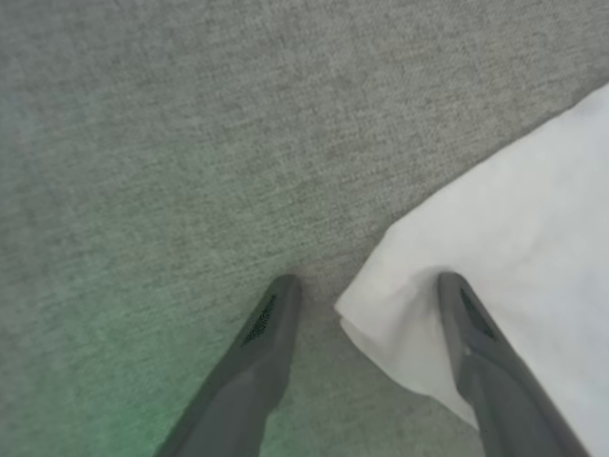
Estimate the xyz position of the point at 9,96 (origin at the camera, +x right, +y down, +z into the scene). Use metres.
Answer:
(-0.063, -0.029, 0.095)

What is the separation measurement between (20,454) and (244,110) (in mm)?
91

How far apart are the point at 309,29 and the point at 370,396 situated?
0.289 feet

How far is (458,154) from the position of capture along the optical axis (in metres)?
0.093

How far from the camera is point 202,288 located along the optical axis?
0.315 feet

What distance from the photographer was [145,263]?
0.096 metres

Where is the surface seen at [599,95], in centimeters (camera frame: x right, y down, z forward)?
(7.5, -3.4, 9.0)

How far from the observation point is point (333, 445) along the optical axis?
9.7 cm

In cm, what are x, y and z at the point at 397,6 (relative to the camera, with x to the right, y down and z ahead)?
(2.2, -5.3, 9.2)

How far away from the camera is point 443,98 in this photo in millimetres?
93

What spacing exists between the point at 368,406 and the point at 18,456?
3.10 inches

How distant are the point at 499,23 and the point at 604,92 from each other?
3.3cm

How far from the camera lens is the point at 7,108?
0.095m

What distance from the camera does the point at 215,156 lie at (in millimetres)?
95

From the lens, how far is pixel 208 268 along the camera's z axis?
0.096 metres

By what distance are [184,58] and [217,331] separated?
0.062m

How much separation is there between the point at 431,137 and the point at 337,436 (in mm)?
76

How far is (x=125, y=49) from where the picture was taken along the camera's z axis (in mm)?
94
